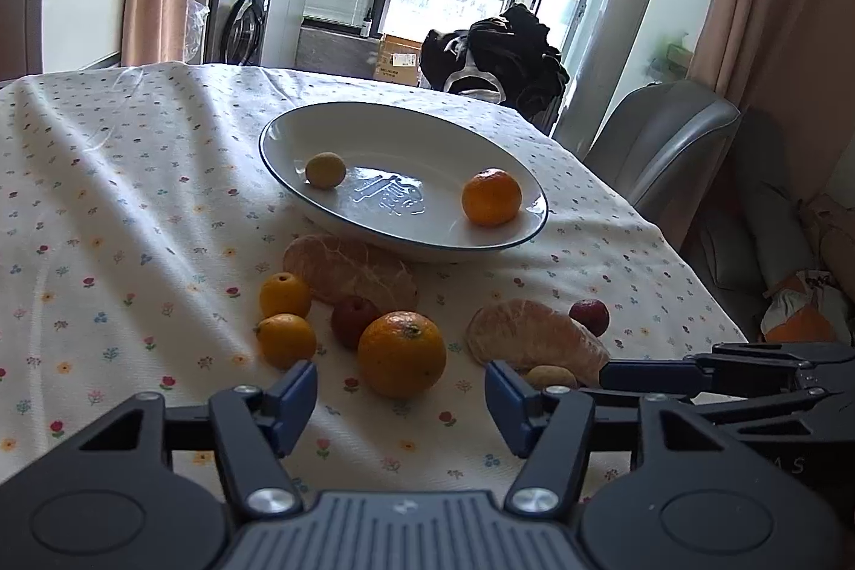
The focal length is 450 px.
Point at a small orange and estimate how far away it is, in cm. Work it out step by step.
Location: (285, 291)
Endpoints: (258, 295), (310, 294)
Size in the image = sqrt((310 - 258)^2 + (295 - 294)^2) = 52 px
Physical size ≈ 2.5 cm
Distance = focal length * physical size / size in the image = 450 * 2.5 / 52 = 21.6 cm
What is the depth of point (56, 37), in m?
0.683
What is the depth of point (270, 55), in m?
2.192
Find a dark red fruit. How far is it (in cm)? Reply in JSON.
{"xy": [591, 313], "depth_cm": 25.9}
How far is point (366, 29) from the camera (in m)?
2.606
